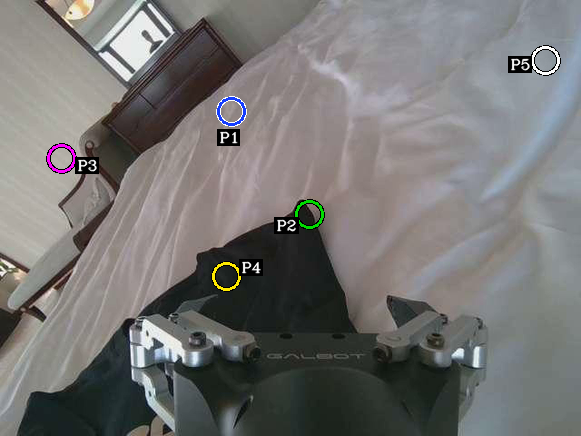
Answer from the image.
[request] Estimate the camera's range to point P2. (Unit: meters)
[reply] ~0.382 metres.
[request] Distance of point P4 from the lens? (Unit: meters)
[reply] ~0.414 metres.
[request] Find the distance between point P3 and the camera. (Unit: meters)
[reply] ~3.394 metres.
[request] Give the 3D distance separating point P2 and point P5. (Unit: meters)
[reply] ~0.247 metres.
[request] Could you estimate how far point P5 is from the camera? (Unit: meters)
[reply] ~0.298 metres.
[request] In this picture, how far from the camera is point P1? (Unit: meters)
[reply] ~1.016 metres.
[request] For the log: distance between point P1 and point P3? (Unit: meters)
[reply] ~3.118 metres.
